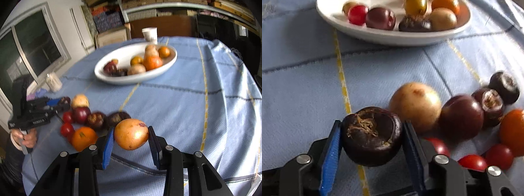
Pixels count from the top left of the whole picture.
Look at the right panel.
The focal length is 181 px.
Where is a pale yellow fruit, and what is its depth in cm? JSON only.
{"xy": [415, 106], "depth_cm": 13.2}
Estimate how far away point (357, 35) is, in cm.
20.9
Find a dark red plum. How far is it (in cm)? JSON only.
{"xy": [461, 117], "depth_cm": 12.7}
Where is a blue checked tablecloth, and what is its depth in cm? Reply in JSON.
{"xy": [272, 93], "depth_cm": 17.9}
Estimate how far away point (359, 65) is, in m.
0.21
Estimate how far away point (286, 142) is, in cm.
14.2
